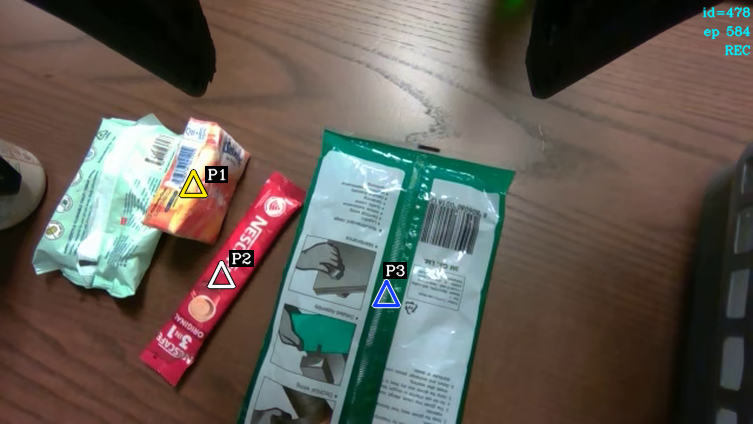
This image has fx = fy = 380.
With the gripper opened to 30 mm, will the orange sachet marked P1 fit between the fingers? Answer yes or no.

No.

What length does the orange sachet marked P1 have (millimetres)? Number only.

72

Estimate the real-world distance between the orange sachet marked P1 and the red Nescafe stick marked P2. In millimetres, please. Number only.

67

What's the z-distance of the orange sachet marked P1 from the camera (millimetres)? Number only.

234

